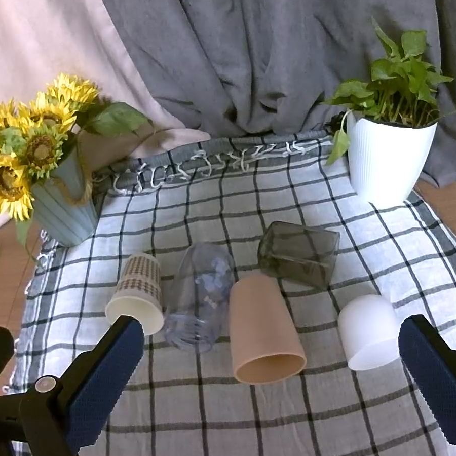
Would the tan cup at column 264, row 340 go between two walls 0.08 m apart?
Yes
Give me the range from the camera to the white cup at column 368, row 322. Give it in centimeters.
29.2
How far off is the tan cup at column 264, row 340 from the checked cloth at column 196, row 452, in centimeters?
15.0
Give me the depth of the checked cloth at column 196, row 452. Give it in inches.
10.2
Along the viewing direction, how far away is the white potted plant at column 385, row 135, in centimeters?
38.5
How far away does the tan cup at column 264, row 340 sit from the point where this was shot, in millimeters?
283
